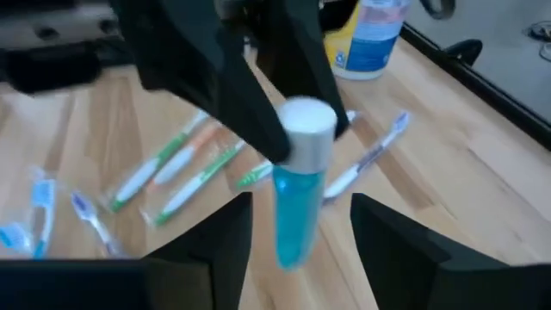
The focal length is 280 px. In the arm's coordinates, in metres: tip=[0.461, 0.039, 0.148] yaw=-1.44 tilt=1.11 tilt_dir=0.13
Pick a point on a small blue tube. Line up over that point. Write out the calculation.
Small blue tube: at (300, 191)
Where the gripper would land: (300, 223)
Gap right in the picture ≈ 0.000 m
Gap up in the picture ≈ 0.005 m
Picture right, in the arm's axes = (cos(yaw), sin(yaw)) = (cos(-1.44), sin(-1.44)) = (0.130, -0.991)
Picture up, in the arm's axes = (-sin(yaw), cos(yaw)) = (0.991, 0.130)
Move = gap right × picture right + gap up × picture up = 0.000 × (0.130, -0.991) + 0.005 × (0.991, 0.130) = (0.005, 0.001) m
New position = tip + move = (0.461, 0.039) + (0.005, 0.001) = (0.466, 0.040) m
Distance to move = √(0.005² + 0.001²) = 0.005 m
Already lined up (within 0.02 m)? 0.005 < 0.02, so yes
